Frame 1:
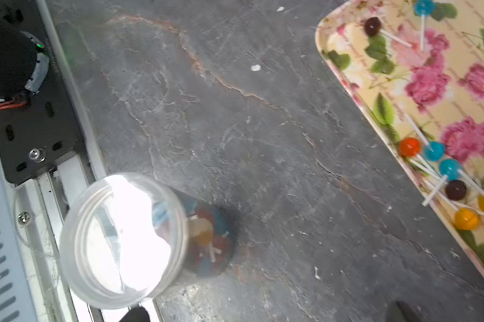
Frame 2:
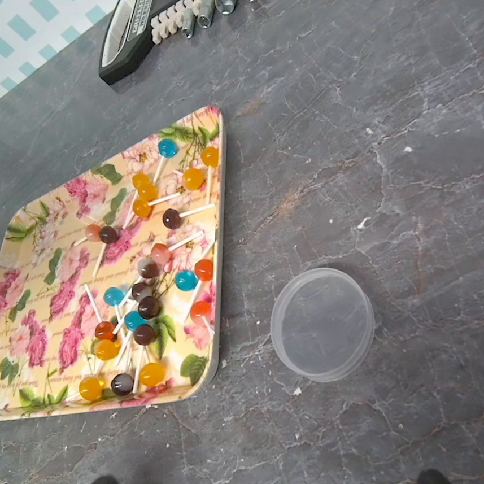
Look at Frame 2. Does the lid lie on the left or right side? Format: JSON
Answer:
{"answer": "right"}
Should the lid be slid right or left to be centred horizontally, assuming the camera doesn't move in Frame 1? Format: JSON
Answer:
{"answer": "right"}
